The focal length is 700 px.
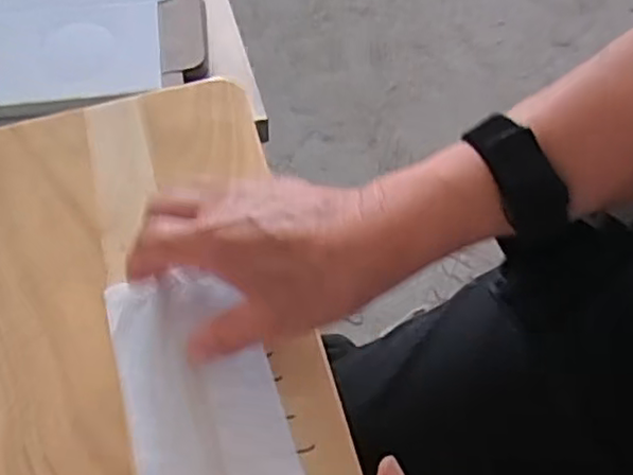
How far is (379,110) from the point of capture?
1.075 meters

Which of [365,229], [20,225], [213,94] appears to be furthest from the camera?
[213,94]

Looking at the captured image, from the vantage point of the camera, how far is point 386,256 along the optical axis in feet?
1.003

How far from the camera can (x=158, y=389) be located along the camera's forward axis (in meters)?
0.359

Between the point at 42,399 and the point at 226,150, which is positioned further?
the point at 226,150

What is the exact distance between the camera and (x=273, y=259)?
1.010 ft

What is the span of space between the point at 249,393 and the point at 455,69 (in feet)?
2.807

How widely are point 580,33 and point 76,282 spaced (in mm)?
1016

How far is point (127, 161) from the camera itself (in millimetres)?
415

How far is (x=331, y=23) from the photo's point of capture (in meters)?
1.127

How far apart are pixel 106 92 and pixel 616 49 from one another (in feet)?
1.112

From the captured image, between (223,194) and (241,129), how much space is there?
0.325 ft

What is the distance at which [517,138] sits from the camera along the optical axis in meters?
0.292

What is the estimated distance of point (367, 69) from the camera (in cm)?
109.8

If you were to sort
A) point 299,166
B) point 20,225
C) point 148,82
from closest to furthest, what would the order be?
point 20,225 < point 148,82 < point 299,166

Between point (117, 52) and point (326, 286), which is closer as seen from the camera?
point (326, 286)

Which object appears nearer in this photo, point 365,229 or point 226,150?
point 365,229

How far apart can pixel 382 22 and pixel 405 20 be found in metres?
0.038

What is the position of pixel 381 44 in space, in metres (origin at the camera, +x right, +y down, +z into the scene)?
(0.104, -0.313, 1.108)

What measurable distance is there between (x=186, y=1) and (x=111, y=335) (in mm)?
281

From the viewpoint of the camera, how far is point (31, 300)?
381 mm

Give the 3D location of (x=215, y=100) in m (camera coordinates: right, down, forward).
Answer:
(-0.064, -0.088, 0.441)

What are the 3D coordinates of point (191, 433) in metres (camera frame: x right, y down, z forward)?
(-0.061, 0.094, 0.351)
